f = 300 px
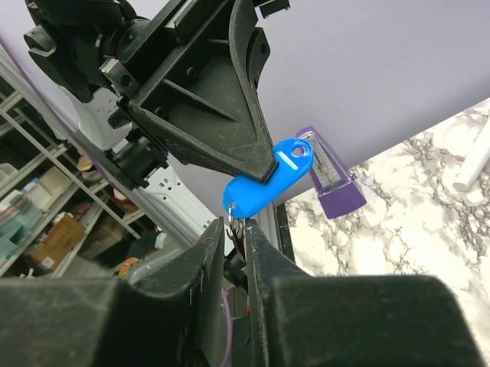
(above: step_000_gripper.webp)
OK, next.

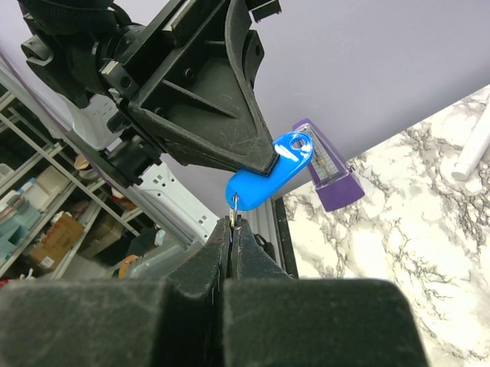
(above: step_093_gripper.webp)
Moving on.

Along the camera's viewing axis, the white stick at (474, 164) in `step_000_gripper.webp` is 21.1 in out.
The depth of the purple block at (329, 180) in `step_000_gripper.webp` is 25.5 in.
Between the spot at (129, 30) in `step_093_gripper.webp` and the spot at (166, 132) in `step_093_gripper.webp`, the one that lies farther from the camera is the spot at (129, 30) in `step_093_gripper.webp`.
